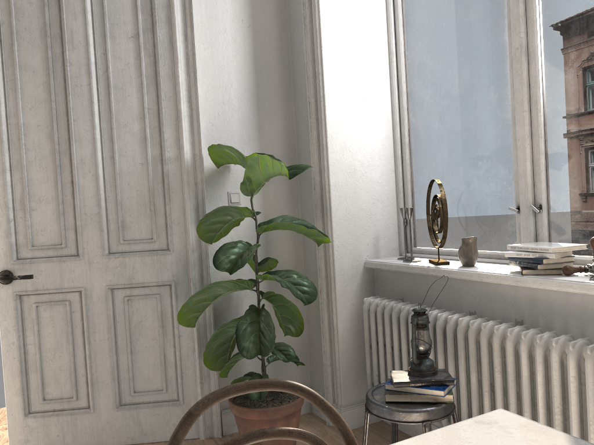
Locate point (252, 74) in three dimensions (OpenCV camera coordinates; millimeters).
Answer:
(-262, -902, 3038)

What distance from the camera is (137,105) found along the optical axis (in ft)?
9.34

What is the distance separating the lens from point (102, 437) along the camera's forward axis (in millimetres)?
2858

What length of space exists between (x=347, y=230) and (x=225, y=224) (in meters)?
0.69

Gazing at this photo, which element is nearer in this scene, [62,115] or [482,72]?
[482,72]

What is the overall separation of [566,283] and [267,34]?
7.09 ft

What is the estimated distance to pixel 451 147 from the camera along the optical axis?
8.93 feet

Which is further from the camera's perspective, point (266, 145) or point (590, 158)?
point (266, 145)

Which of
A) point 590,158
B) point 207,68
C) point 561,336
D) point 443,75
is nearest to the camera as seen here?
point 561,336

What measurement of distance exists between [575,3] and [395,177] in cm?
128

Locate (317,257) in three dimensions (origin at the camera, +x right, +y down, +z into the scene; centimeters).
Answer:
(11, 18, 295)

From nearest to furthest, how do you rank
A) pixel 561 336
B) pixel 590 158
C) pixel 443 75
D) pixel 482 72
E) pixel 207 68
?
pixel 561 336
pixel 590 158
pixel 482 72
pixel 443 75
pixel 207 68

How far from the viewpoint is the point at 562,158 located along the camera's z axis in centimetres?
216

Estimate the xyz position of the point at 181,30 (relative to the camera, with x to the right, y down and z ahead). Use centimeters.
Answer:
(-64, -108, 284)

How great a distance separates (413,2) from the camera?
2899 mm

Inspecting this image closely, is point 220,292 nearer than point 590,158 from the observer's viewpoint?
No

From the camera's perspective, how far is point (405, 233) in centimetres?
287

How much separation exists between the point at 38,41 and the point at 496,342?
108 inches

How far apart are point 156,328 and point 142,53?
5.03 feet

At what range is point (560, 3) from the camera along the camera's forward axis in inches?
83.6

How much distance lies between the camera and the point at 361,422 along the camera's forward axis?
9.62 feet

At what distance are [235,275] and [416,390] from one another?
4.56 feet

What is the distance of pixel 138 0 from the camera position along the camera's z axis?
282 centimetres
